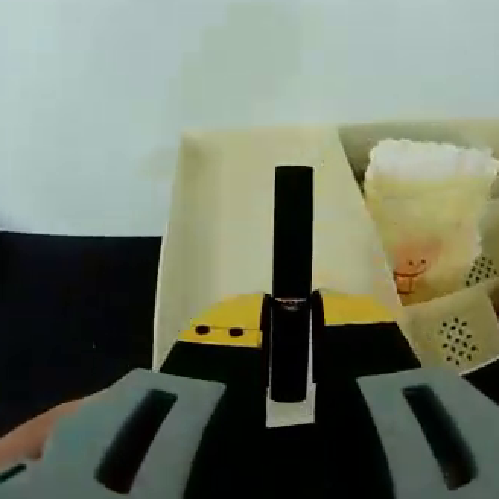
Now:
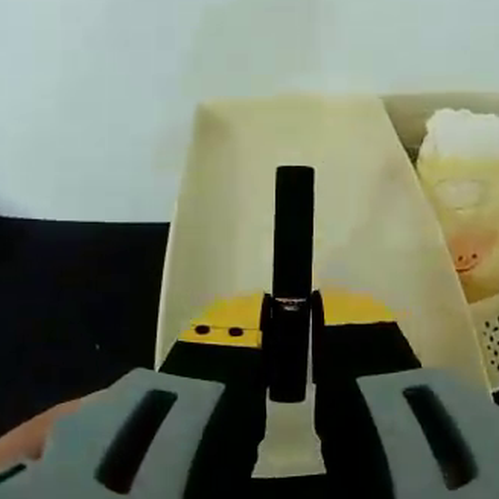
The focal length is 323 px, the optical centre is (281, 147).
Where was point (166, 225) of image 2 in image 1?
[158, 239]
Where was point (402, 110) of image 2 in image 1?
[354, 139]
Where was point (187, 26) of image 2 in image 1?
[175, 72]
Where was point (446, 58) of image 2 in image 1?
[396, 93]
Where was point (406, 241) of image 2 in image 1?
[352, 247]
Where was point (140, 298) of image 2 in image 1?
[133, 304]
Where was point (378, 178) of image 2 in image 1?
[330, 198]
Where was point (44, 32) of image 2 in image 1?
[51, 71]
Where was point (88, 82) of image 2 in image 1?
[90, 116]
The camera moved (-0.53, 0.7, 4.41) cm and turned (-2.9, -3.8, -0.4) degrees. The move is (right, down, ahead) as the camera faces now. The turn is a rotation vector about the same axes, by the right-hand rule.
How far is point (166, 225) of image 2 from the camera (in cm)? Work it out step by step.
In image 1: (158, 239)
Lens distortion: too large to triangulate
Depth ≈ 32.0 cm
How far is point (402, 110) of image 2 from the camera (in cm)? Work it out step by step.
In image 1: (354, 139)
Lens distortion: too large to triangulate
Depth ≈ 23.1 cm
